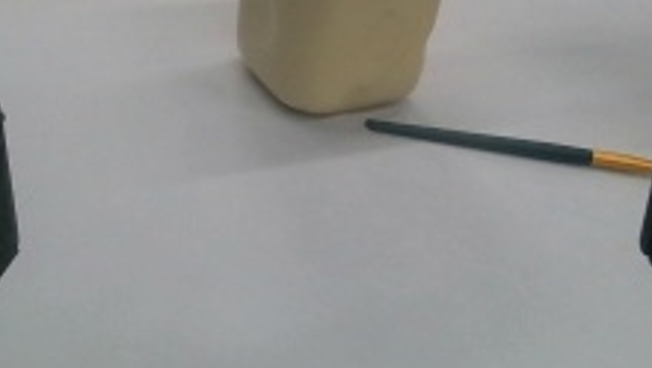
The spot at (448, 57) lies at roughly 410 mm from the camera.
As far as I can tell, the spot at (303, 212) is 269 mm from the camera.
The camera sees the spot at (374, 232) at a depth of 266 mm.
The distance between the camera and the spot at (99, 123) comes out to 298 mm.
Between the spot at (552, 256) and the spot at (13, 54), the object deeper in the scene is the spot at (13, 54).
Between the spot at (13, 54) and the spot at (303, 212), the distance is 197 mm.
The distance between the camera and the spot at (294, 81) comes out to 313 mm.
The actual distance between the spot at (448, 57) and the spot at (99, 123) is close to 223 mm.
